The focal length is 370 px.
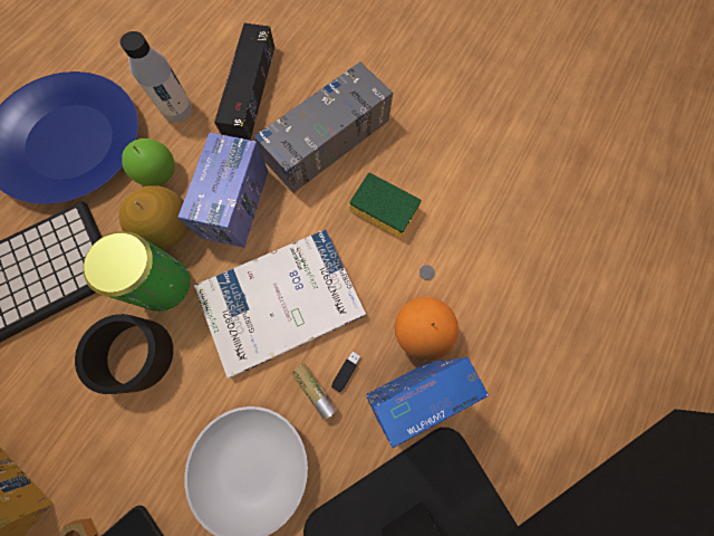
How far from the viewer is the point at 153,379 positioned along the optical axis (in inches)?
18.05

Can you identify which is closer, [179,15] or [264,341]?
[264,341]

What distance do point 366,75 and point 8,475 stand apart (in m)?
0.66

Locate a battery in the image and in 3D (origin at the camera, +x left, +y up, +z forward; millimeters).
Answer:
[314, 392], at (52, -152, 457)

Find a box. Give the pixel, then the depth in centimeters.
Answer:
(224, 190), 46.7 centimeters

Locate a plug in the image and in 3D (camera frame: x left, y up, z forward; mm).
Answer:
(345,372), at (15, -133, 476)

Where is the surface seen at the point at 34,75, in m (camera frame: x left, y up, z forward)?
(0.516, 0.308, 0.598)

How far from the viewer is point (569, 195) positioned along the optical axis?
55.7 centimetres

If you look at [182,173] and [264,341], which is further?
[182,173]

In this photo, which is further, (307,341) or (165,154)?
(165,154)

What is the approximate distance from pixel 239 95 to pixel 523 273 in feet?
1.58

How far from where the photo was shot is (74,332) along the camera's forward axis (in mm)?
492

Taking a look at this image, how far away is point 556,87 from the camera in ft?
2.00

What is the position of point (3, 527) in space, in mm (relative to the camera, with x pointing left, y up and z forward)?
(358, -263, 379)

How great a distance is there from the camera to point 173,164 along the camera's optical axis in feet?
1.74

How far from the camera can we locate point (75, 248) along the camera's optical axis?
508mm

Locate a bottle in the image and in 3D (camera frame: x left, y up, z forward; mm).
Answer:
(156, 77), at (266, 253, 498)

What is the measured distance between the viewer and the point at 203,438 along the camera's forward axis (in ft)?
1.43

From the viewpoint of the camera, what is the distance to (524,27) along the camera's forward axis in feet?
2.10

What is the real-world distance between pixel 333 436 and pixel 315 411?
0.04 metres

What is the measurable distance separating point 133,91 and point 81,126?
0.10 meters
